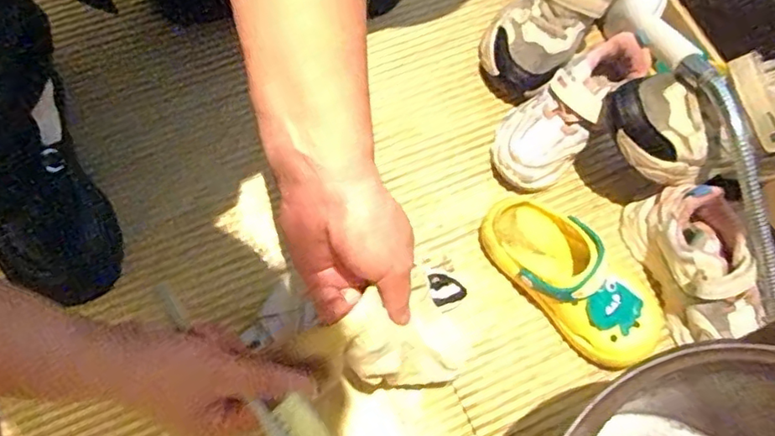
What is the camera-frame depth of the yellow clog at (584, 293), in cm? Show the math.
Edge pixels: (501, 200), (650, 356)
Physical size across the view ≈ 18.7 cm
Size in the image = √((650 - 501)² + (356 - 200)²) = 216 px
Focal length ≈ 570 px
Depth = focal length · physical size / size in the image = 570 · 18.7 / 216 = 49.3 cm
